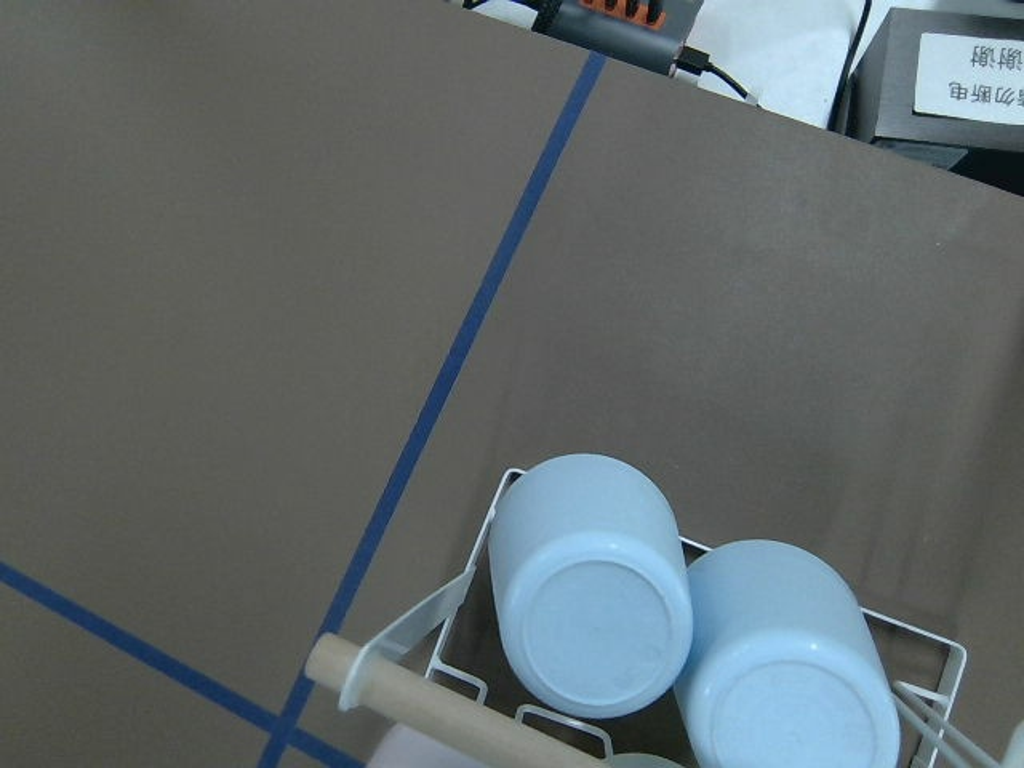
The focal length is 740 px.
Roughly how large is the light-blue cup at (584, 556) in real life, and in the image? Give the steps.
Actual size ≈ 8.9 cm
Endpoints: (569, 456), (610, 716)
Size in the image = √((610 - 569)² + (716 - 456)²) = 263 px
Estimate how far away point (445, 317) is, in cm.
40.1
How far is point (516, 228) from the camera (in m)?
0.402
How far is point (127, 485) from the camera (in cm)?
41.2
